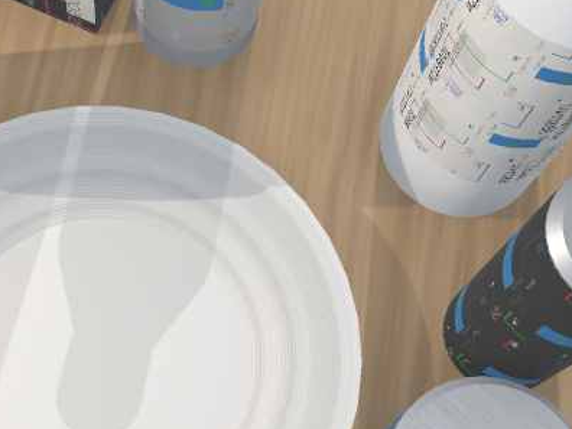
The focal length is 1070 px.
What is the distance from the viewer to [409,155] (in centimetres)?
47.6

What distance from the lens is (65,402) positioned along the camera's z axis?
17.35 inches

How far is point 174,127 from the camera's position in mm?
475

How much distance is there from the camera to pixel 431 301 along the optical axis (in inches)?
19.02

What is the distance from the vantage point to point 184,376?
45.2 cm

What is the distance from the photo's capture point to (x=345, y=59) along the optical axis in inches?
20.57

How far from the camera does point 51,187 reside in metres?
0.469

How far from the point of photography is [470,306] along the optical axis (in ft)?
1.431

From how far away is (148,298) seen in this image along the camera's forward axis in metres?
0.462
